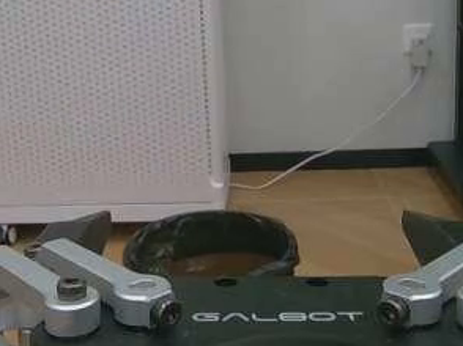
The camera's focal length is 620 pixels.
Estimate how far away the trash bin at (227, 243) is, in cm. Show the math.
Physical span ≈ 23.8 cm
Edge pixels: (128, 243), (296, 243)
Span in pixels = 296 - 128 = 168 px
Depth = focal length · physical span / span in pixels = 620 · 23.8 / 168 = 87.8 cm
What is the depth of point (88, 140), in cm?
140.1
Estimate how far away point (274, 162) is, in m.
1.90
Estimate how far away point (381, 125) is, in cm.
185.9
